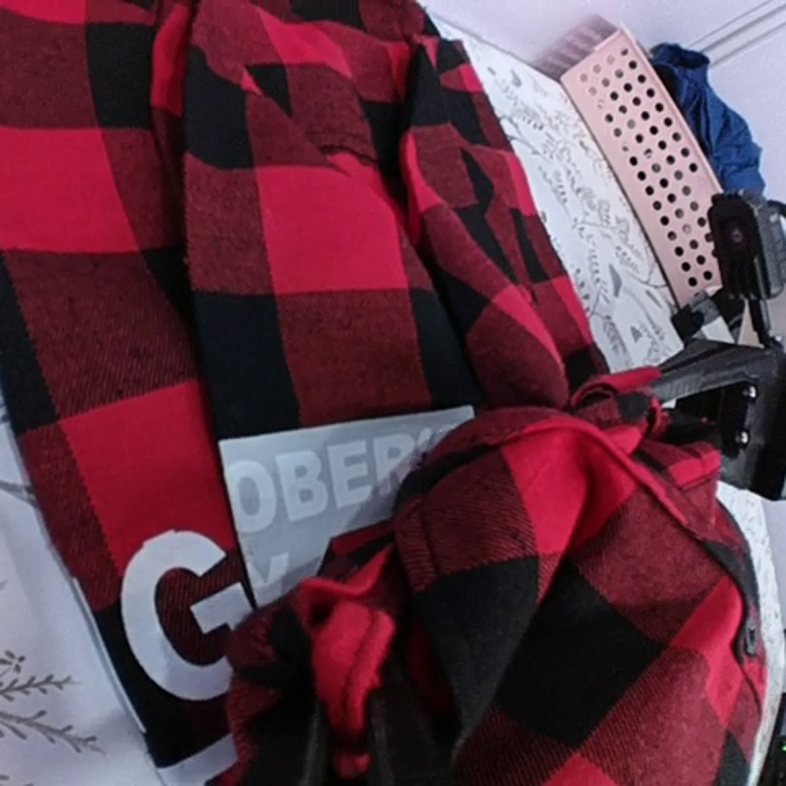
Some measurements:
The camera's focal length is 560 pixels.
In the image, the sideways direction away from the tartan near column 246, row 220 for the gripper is right.
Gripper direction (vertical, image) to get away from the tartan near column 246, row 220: down.
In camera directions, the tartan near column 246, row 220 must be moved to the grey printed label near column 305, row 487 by 2cm right, 6cm down and 0cm back.
